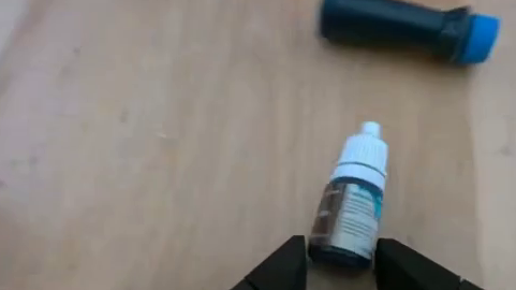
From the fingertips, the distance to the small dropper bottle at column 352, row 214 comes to 1.6cm.
